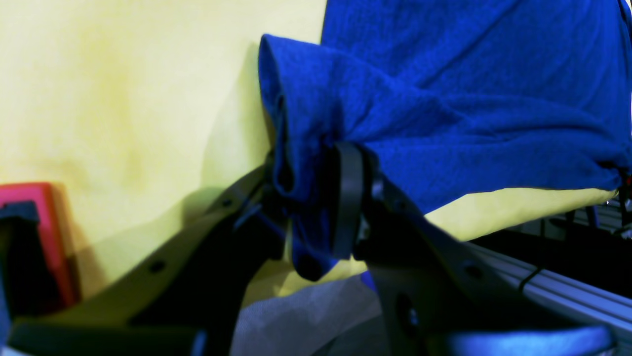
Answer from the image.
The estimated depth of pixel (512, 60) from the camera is 20.0 centimeters.
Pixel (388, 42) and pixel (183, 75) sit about 10.1 centimeters from each other.
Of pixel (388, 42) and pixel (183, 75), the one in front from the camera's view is pixel (183, 75).
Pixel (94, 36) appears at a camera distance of 8.5 centimeters.
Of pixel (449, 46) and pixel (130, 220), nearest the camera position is pixel (130, 220).
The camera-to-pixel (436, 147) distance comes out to 15.2 centimeters.
